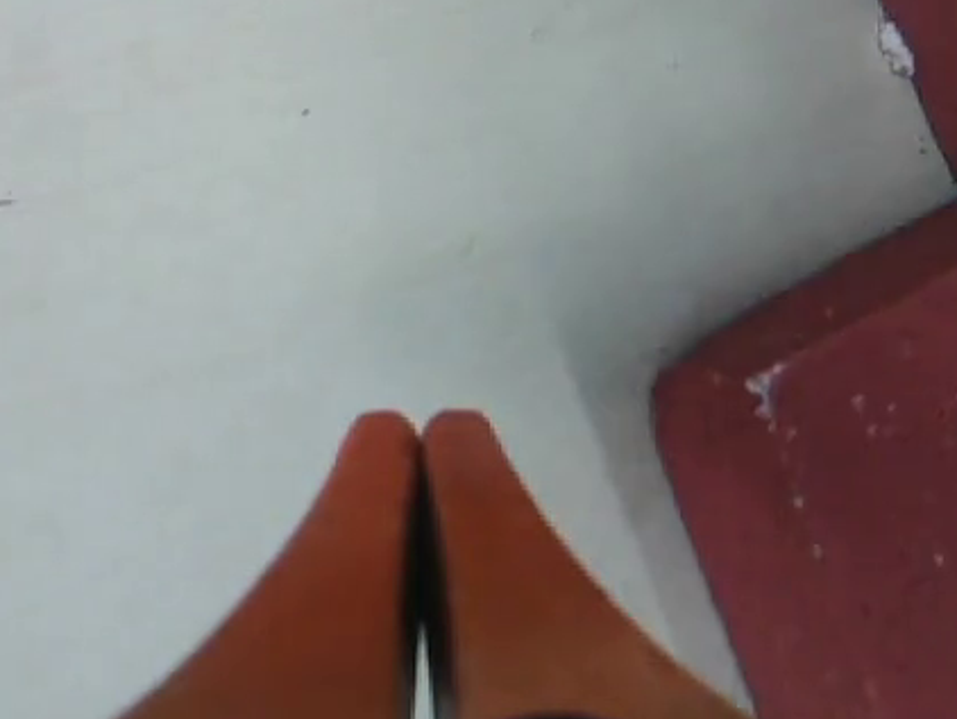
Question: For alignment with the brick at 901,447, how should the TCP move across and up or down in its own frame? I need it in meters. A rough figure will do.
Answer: It's 0.11 m to the right and 0.07 m down.

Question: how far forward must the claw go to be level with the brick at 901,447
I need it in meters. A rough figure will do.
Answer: Looks like 0.12 m.

